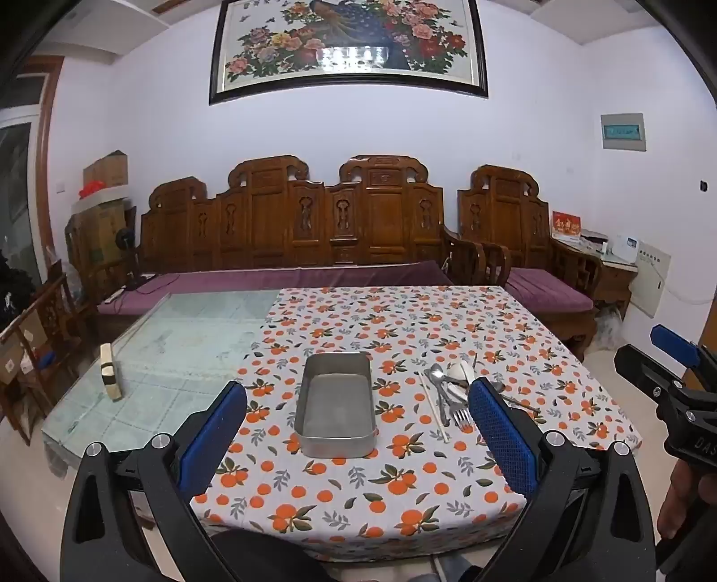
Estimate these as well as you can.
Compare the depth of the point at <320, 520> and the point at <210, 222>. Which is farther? The point at <210, 222>.
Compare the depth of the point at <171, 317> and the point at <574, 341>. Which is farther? The point at <574, 341>.
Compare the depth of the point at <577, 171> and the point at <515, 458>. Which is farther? The point at <577, 171>.
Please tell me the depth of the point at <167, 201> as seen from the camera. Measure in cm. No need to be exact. 150 cm.
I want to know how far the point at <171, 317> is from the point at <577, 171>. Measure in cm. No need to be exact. 260 cm.
